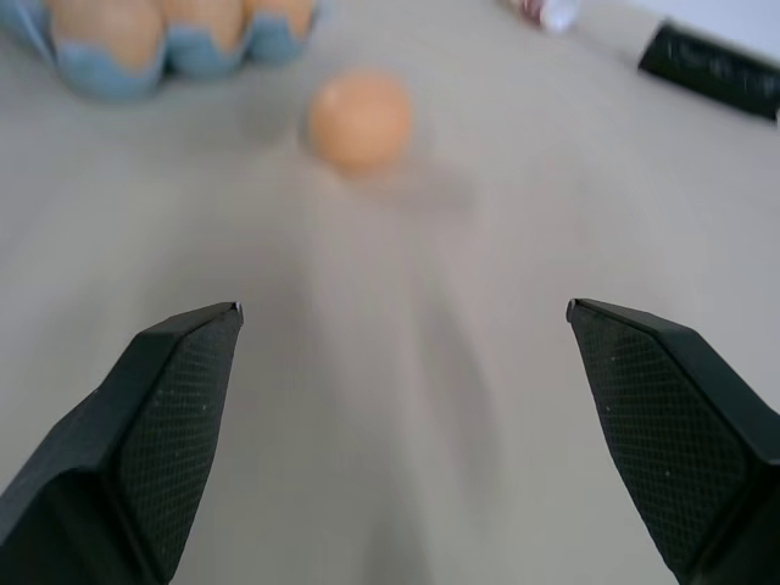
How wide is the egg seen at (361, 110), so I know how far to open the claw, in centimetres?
4.4 centimetres.
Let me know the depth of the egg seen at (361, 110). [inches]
7.8 inches.
